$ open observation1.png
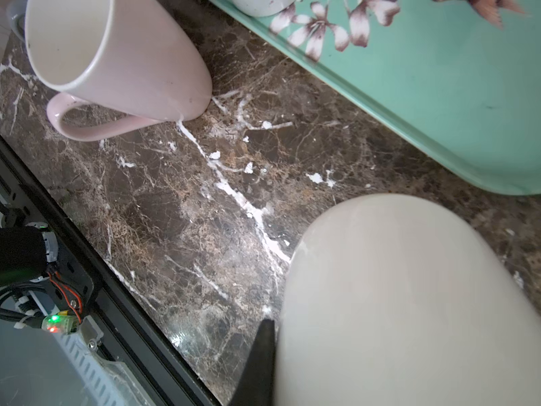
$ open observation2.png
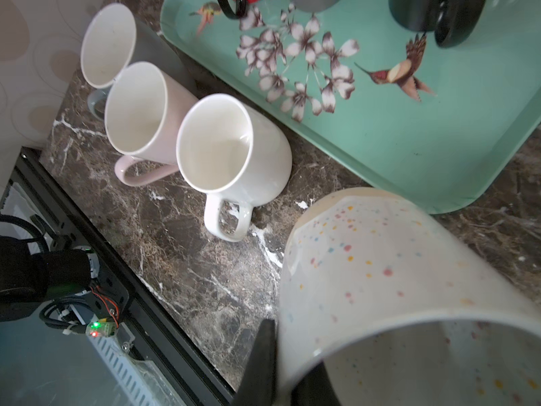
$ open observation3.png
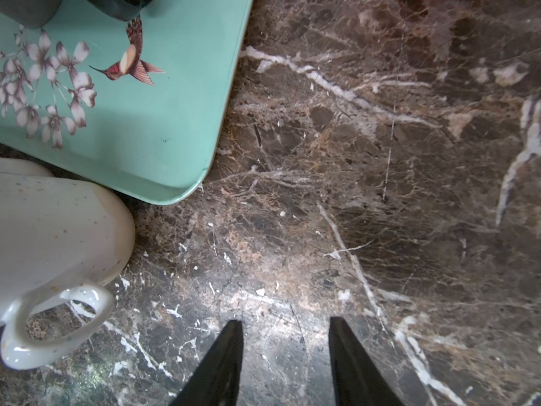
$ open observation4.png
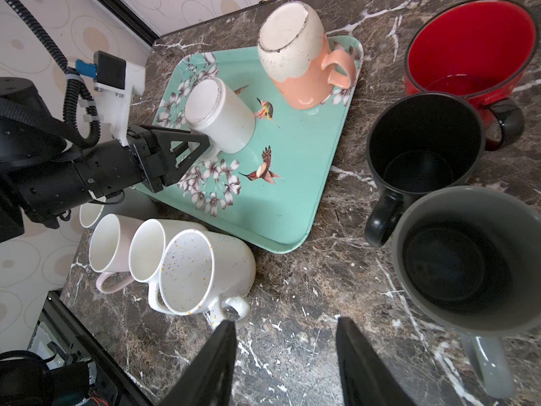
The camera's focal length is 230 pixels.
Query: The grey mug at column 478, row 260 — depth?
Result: 0.198m, roughly.
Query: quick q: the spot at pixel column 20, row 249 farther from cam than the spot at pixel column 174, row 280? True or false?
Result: true
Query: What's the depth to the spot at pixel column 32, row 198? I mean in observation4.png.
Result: Close to 0.244m.
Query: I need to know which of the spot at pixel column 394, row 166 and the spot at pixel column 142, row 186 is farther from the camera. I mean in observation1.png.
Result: The spot at pixel column 142, row 186 sits farther back.
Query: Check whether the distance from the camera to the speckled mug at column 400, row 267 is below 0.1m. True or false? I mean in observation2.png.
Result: true
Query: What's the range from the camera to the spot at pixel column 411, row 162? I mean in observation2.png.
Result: Close to 0.207m.
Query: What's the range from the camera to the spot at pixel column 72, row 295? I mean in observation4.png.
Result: Looks like 0.583m.
